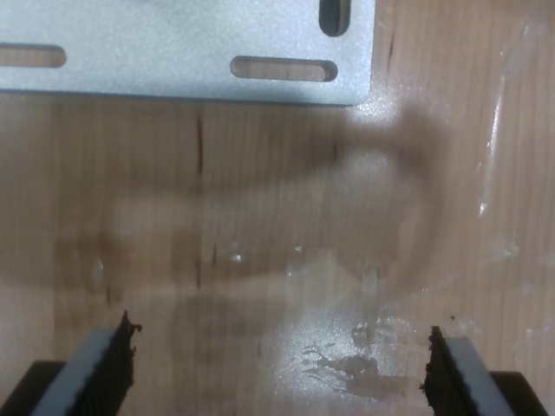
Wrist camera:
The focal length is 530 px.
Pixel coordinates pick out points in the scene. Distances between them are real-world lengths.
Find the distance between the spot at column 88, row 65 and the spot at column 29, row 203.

4.3 cm

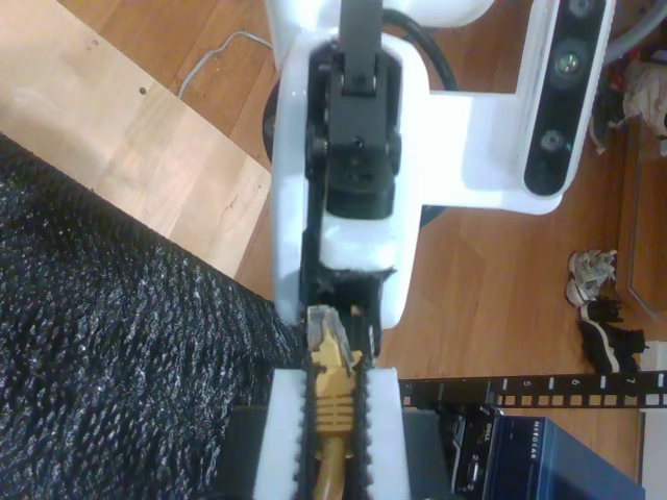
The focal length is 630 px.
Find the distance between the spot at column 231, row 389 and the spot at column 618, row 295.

335.3 cm

